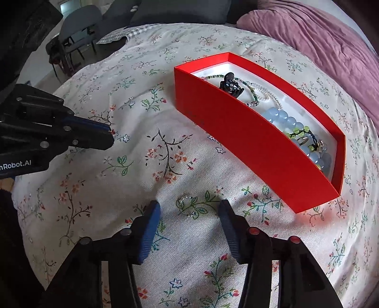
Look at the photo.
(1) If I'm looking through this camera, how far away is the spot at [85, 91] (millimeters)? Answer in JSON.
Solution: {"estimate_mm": 199}
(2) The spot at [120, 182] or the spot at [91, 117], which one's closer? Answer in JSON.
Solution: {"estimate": "spot at [120, 182]"}
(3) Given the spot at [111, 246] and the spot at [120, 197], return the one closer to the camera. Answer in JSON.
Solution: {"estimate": "spot at [111, 246]"}
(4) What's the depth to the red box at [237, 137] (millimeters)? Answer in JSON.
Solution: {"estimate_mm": 119}
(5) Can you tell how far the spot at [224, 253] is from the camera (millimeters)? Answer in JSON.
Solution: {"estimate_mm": 97}
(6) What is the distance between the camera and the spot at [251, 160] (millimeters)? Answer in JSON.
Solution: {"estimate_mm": 121}
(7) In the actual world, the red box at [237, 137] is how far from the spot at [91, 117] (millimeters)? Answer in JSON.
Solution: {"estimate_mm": 185}
